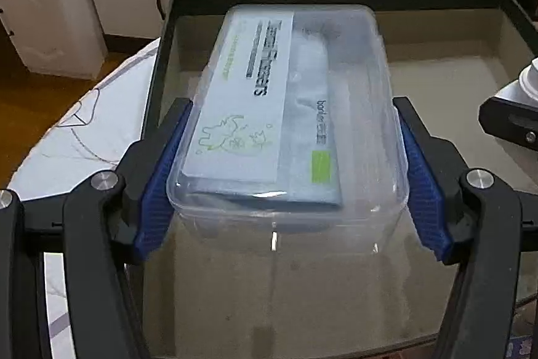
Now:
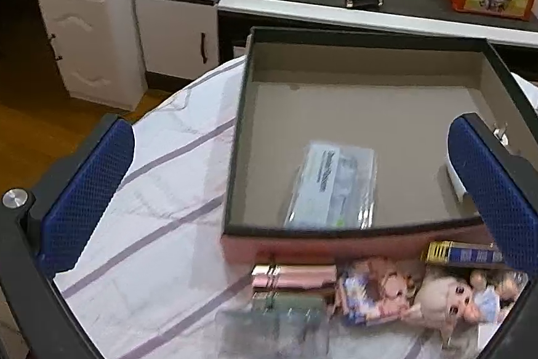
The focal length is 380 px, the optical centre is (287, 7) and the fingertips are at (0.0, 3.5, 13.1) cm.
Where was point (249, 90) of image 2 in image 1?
[170, 83]
